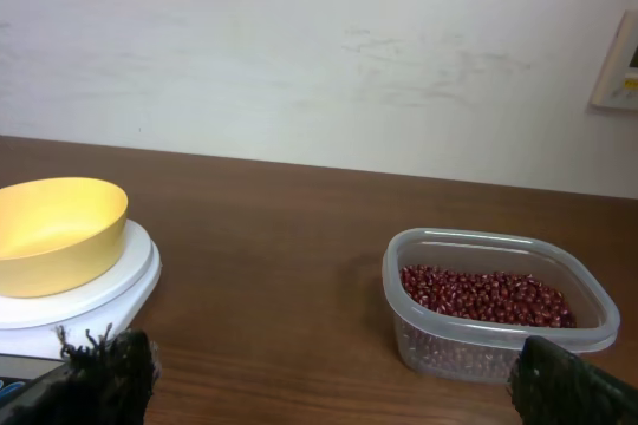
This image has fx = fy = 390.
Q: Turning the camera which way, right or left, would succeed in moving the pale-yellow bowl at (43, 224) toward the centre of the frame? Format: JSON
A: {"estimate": "left"}
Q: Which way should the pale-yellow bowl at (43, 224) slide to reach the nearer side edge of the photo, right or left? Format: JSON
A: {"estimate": "left"}
